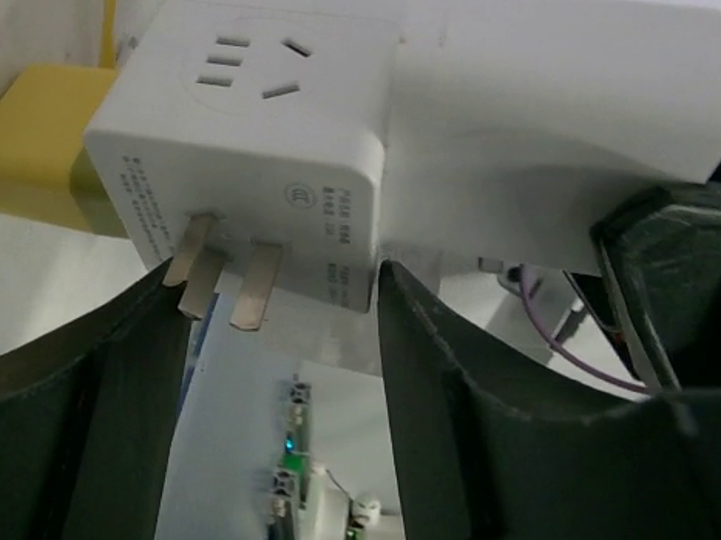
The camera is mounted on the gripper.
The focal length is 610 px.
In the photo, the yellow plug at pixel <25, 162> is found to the left of the gripper.
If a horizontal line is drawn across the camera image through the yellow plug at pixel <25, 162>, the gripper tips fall below it.
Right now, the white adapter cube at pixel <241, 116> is 4.9 centimeters from the gripper tips.
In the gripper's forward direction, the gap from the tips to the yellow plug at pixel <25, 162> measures 1.7 centimeters.
